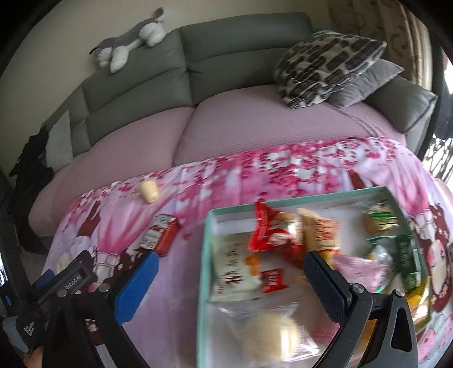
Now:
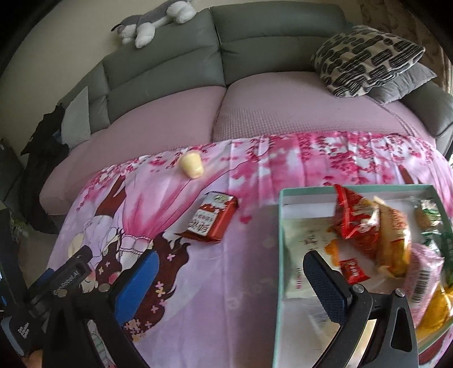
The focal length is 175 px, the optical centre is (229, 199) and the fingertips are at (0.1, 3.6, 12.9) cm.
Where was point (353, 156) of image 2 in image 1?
[294, 168]
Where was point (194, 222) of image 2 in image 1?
[145, 240]
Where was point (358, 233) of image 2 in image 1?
[271, 246]
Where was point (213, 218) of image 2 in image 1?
[158, 236]
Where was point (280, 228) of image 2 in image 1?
[205, 244]
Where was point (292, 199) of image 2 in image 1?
[224, 217]
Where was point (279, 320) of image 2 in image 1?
[201, 320]
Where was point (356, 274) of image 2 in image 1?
[274, 283]
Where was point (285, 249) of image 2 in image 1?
[212, 260]
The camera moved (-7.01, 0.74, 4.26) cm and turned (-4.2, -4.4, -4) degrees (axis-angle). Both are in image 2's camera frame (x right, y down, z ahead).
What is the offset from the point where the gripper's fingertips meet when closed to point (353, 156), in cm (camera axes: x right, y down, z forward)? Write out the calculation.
In image 1: (294, 168)
Lens distortion: too large to triangulate
Depth ≈ 24.3 cm
Right of the camera ≈ 21.6 cm
Down from the camera ≈ -7.7 cm
Offset = (right, down, depth) − fingertips = (21.6, -7.7, 24.3) − (0.1, 3.6, 12.9) = (21.5, -11.3, 11.4) cm
Would the fingertips close on that exact spot? no
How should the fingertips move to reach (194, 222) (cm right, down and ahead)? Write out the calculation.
In image 1: (145, 240)
Lens distortion: too large to triangulate
Depth ≈ 21.4 cm
Right of the camera = (x − centre x) × depth / focal length = (194 − 229) × 21.4 / 175 = -4.3 cm
Down from the camera = (y − centre y) × depth / focal length = (222 − 199) × 21.4 / 175 = 2.8 cm
Offset = (right, down, depth) − fingertips = (-4.3, 2.8, 21.4) − (0.1, 3.6, 12.9) = (-4.4, -0.8, 8.5) cm
Would the fingertips close on that exact spot? no
